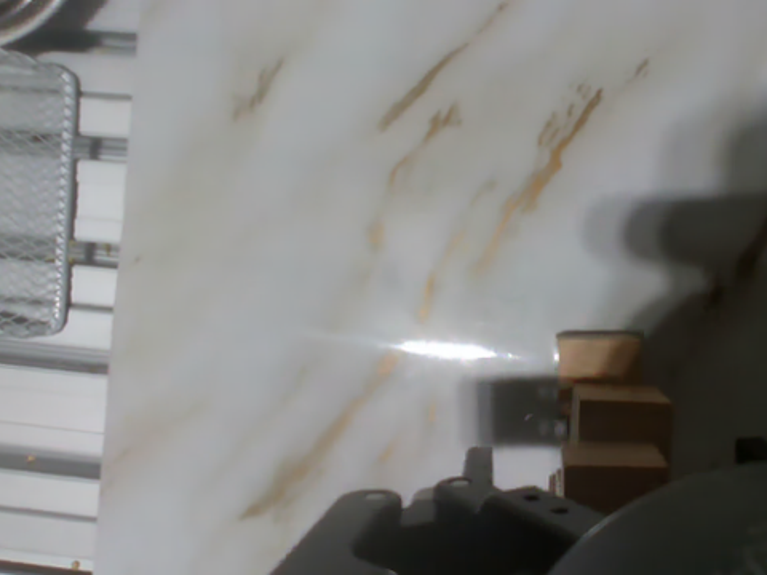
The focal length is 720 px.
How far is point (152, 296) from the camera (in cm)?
30.7
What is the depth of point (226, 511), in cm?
30.5
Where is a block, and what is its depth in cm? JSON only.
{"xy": [614, 471], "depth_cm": 20.8}
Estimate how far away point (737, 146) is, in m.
0.292
